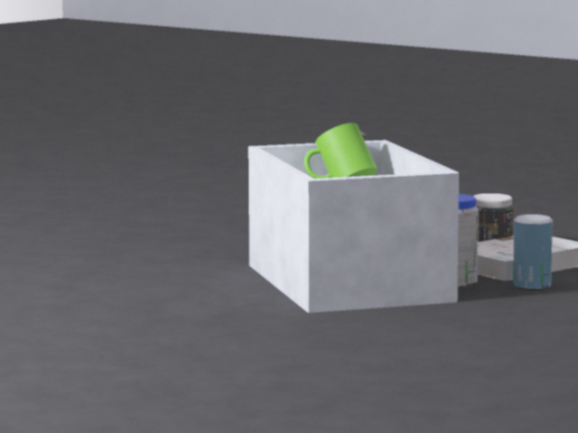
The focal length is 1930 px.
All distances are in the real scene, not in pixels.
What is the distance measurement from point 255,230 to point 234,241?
275 millimetres

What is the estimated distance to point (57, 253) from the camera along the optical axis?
3637 millimetres

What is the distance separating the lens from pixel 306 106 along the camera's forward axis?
568.9cm

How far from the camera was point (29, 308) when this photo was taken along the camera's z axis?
320.9 centimetres

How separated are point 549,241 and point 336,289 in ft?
1.32

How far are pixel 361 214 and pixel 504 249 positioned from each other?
1.399 feet

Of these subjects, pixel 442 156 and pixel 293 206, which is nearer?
pixel 293 206

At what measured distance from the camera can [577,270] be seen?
11.413 feet

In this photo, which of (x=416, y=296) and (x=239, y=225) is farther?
(x=239, y=225)

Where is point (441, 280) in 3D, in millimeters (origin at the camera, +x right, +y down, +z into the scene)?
(254, 108, 3223)

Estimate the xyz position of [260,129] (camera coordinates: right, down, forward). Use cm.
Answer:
(-7.7, -23.6, 523.7)

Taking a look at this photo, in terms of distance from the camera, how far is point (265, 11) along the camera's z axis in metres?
7.90

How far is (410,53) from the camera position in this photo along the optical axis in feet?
23.45

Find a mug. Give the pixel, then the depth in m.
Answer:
(342, 153), 3.425 m

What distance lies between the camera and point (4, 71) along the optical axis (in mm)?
6622

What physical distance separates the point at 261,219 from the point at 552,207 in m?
0.90

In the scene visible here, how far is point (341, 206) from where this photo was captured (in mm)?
3151

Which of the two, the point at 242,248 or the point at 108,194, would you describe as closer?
the point at 242,248
